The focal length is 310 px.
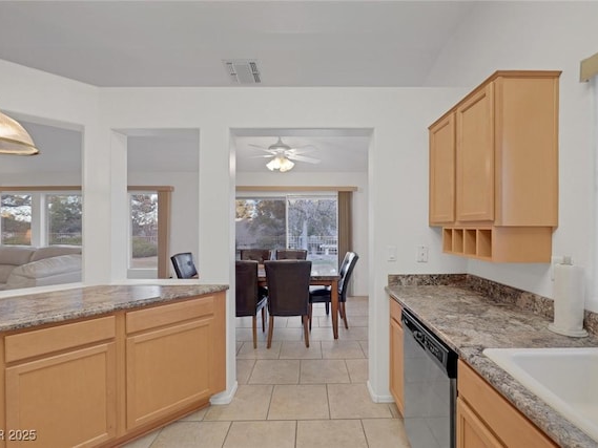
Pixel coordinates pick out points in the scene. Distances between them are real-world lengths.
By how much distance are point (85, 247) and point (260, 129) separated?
1.62 m

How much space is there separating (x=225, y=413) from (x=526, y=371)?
198 cm

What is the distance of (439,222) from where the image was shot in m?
2.13

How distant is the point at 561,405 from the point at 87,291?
2632 mm

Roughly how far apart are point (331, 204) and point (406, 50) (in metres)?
3.47

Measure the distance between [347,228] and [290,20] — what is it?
386cm

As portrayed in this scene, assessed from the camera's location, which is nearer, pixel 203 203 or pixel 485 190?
pixel 485 190

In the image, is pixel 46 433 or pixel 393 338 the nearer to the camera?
pixel 46 433

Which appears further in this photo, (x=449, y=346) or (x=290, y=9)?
(x=290, y=9)

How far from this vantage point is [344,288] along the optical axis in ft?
13.1

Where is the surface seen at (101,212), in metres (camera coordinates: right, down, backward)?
(-1.53, -0.09, -2.46)

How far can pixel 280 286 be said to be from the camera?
3396 millimetres

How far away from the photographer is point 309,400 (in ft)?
7.76

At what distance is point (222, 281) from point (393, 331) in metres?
1.34

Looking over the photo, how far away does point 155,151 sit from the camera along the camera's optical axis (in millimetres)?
5003

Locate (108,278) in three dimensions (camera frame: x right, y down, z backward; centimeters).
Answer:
(-147, 43, -246)

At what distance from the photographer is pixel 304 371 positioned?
9.29 feet

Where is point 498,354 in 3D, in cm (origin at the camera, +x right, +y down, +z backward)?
(71, 46, -106)

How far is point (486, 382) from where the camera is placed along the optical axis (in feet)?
3.32

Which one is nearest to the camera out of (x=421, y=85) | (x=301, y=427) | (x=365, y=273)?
(x=301, y=427)

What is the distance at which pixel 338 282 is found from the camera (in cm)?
408

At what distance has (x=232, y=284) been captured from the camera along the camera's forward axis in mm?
2501

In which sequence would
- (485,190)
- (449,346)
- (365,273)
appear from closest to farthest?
(449,346)
(485,190)
(365,273)
